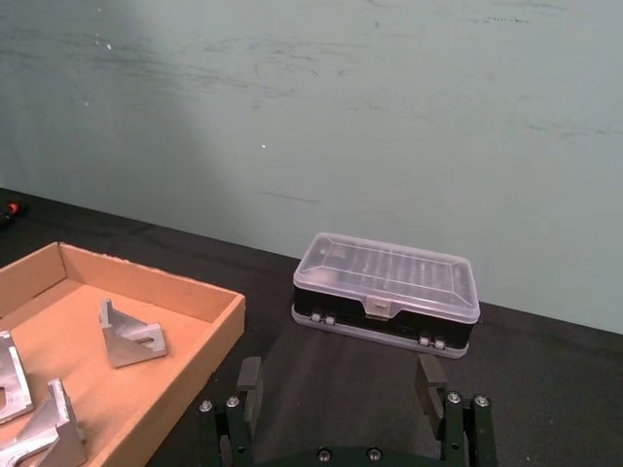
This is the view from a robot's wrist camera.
(1) Of the spot at pixel (246, 406) and the spot at pixel (160, 208), which lies nearer to the camera? Return JSON.
Solution: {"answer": "spot at pixel (246, 406)"}
(2) Of the spot at pixel (495, 32) and the spot at pixel (15, 117), which lies nearer to the camera? Return JSON.
Solution: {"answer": "spot at pixel (495, 32)"}
(3) Of the spot at pixel (246, 26) and the spot at pixel (24, 119), which lies nearer to the camera? Return JSON.
Solution: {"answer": "spot at pixel (246, 26)"}
(4) So how far away from us is the spot at pixel (160, 201) in this picture in mm? Return JSON.
Solution: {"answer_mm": 829}
(5) Give me the direct distance from the spot at pixel (24, 119) to the spot at pixel (15, 117). I need it in mm. Return JSON.
Solution: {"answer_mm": 31}
(6) From the spot at pixel (246, 26), how far is the spot at pixel (246, 406) in mm? Return JSON.
Solution: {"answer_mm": 618}
